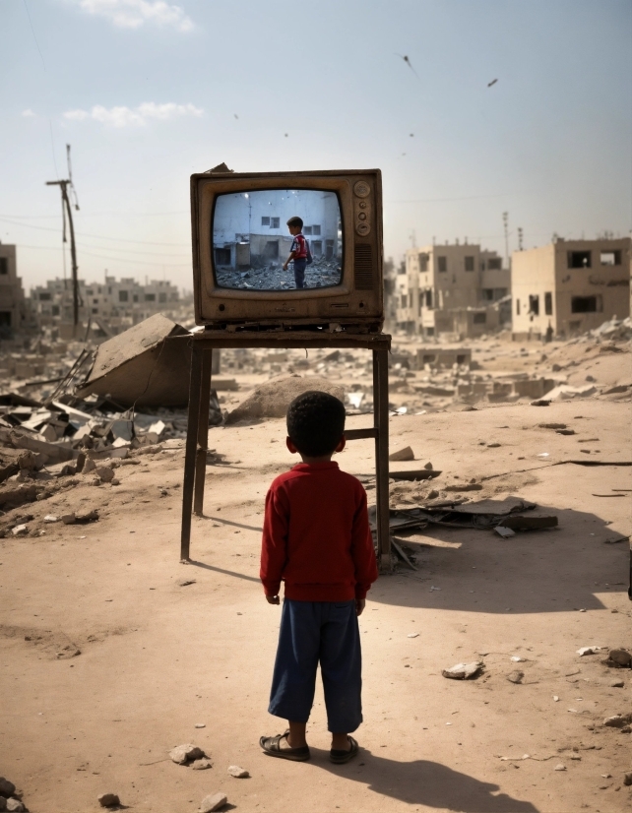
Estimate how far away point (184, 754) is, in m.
2.822
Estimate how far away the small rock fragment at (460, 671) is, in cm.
350.2
